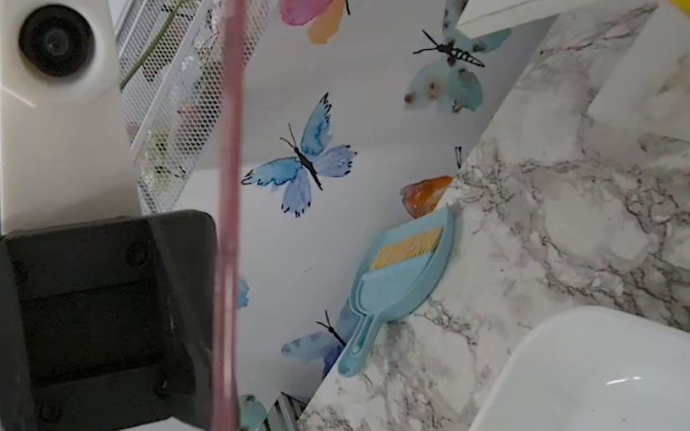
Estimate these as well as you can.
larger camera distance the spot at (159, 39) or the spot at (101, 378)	the spot at (159, 39)
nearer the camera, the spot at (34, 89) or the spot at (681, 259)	the spot at (34, 89)
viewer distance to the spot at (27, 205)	15.9cm
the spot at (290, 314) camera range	75.3cm
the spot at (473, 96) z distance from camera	76.2cm
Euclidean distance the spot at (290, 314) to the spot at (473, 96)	33.3cm
